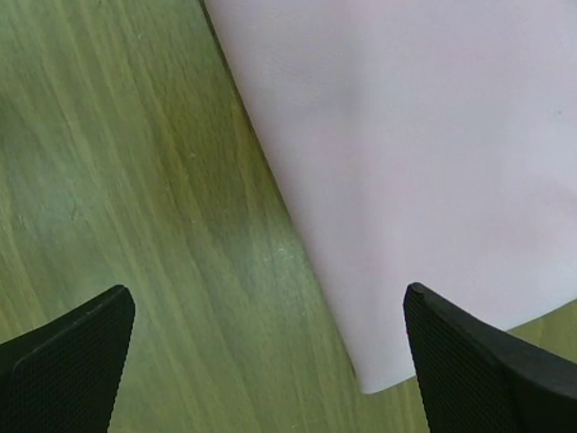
The camera depth at the surface at (344, 414) is 24.0 centimeters.
In this image, the depth of the surface at (0, 100) is roughly 17.5 centimeters.
Of the surface at (375, 104) and the surface at (487, 362), the camera is closer to the surface at (487, 362).
Between the surface at (337, 275) and the surface at (69, 337), the greater distance from the camera belongs to the surface at (337, 275).
Taking depth into account, the surface at (337, 275) and the surface at (52, 14) are 14.1 centimeters apart.
